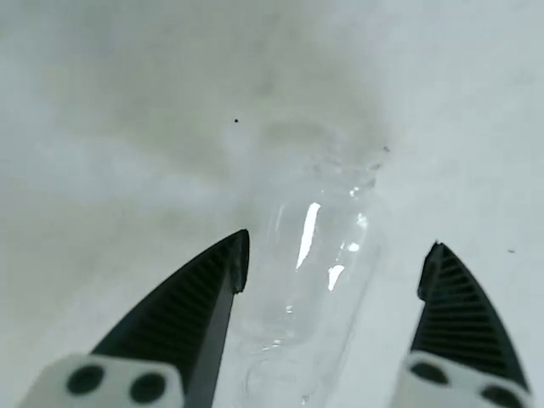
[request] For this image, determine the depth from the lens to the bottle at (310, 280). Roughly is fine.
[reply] 18 centimeters
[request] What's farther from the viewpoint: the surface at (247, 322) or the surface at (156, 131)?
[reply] the surface at (247, 322)
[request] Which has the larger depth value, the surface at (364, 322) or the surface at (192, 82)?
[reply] the surface at (364, 322)
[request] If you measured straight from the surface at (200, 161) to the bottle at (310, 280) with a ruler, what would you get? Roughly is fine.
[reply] 7 centimeters
